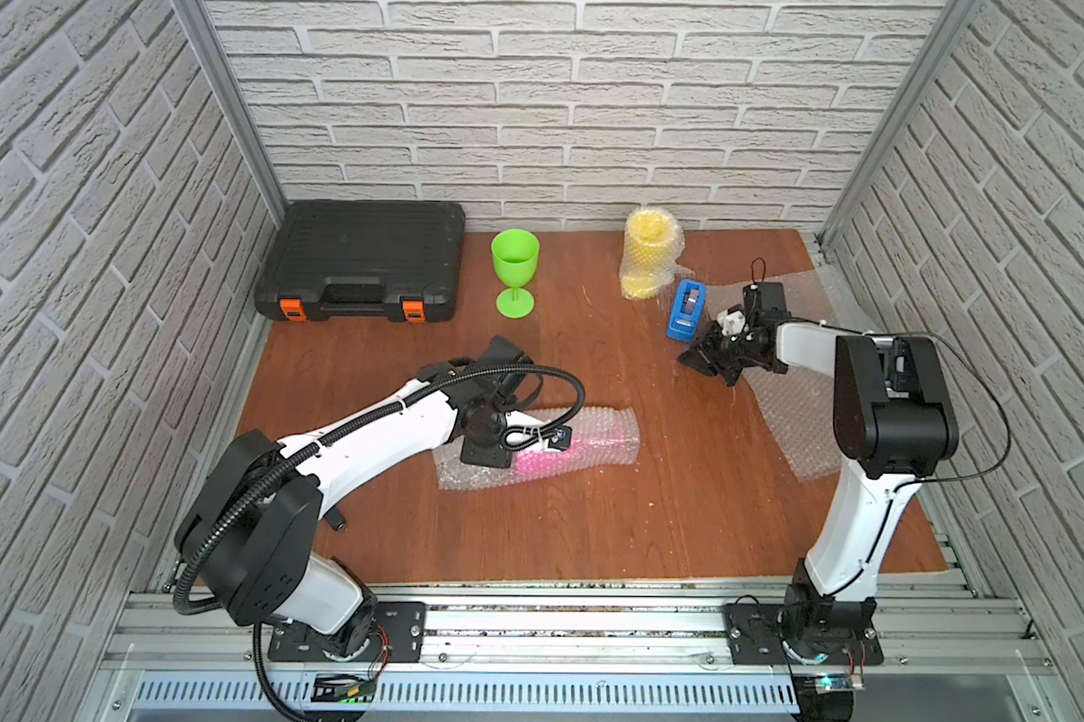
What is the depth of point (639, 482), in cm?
89.5
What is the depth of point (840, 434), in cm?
58.4
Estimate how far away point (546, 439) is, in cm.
74.1
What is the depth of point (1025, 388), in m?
0.77
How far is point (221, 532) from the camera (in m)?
0.40
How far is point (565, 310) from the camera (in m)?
1.11
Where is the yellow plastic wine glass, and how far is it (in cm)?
(650, 232), 105.3 cm
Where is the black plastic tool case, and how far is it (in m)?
(331, 258), 1.099 m
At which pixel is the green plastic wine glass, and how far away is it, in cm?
(515, 252), 103.3 cm
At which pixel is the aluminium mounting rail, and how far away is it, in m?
(510, 645), 0.750 m
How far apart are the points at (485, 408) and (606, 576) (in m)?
0.36
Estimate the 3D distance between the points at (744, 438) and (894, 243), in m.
0.48
